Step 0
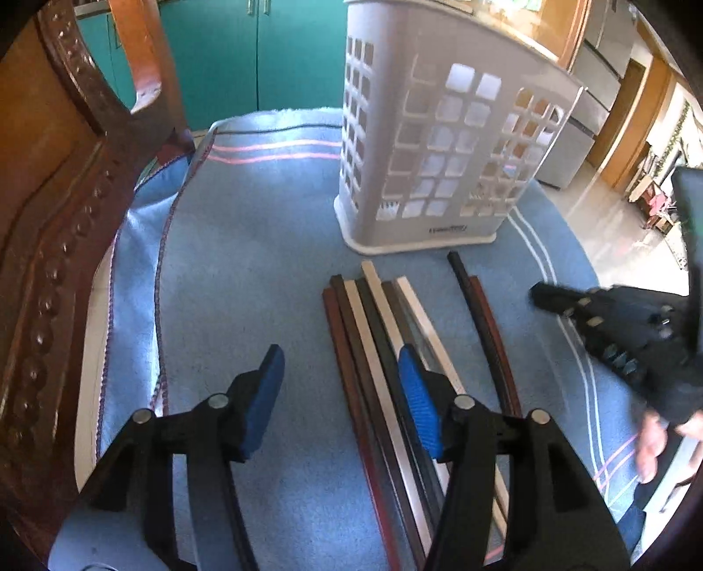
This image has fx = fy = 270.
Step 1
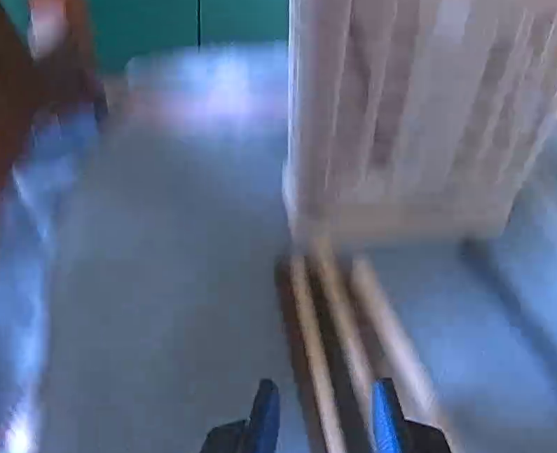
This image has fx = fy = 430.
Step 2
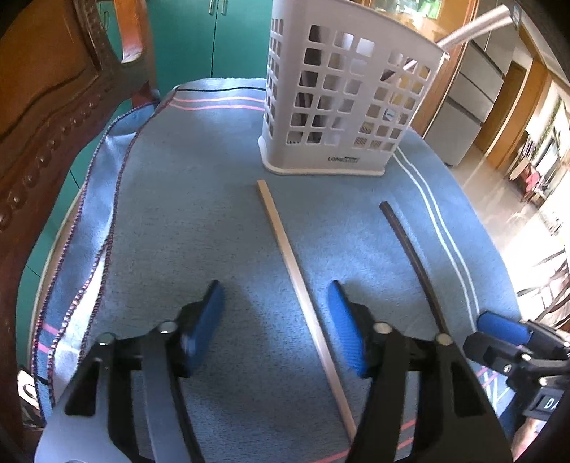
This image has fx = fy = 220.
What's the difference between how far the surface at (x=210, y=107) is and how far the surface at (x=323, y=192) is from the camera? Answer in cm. ~2.8 cm
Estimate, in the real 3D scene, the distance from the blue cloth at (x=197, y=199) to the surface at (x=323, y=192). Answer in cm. ~10.3 cm
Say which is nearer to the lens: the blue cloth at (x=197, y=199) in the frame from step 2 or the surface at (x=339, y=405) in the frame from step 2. the surface at (x=339, y=405) in the frame from step 2
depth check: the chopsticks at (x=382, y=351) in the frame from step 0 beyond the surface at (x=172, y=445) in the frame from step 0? yes
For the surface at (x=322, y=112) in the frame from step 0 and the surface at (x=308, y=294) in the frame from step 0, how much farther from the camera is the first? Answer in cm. ~6.7 cm
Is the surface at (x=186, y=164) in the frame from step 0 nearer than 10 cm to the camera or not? no
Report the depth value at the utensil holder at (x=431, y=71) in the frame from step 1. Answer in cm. ~16.5 cm
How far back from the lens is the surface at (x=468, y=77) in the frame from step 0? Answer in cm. ~8.2 cm
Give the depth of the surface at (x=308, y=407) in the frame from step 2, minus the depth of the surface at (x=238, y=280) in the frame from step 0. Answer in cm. -6.1 cm
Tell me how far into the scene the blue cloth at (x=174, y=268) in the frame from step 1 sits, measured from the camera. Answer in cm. ~20.6 cm
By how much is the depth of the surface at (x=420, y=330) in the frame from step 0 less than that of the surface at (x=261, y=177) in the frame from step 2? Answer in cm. 3.5 cm
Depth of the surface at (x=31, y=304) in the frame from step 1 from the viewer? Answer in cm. ~19.2 cm
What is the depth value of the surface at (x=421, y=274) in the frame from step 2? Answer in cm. ~14.9 cm
